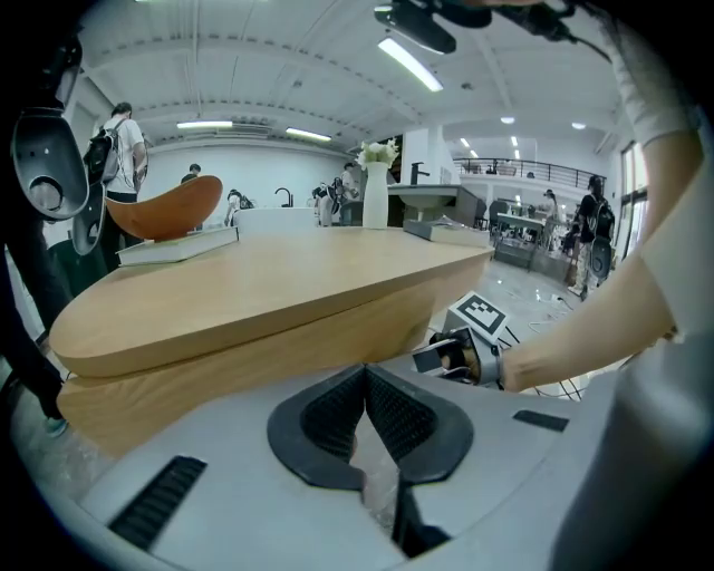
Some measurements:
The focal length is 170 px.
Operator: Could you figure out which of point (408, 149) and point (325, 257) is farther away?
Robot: point (408, 149)
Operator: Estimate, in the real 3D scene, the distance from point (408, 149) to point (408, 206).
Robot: 2.93 m
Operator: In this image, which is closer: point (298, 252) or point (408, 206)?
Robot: point (298, 252)
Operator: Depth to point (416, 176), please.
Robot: 1.14 m
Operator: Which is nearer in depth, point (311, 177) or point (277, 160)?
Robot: point (277, 160)
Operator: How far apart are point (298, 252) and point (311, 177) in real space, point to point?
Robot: 5.23 m
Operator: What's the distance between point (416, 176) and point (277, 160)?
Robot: 4.33 m
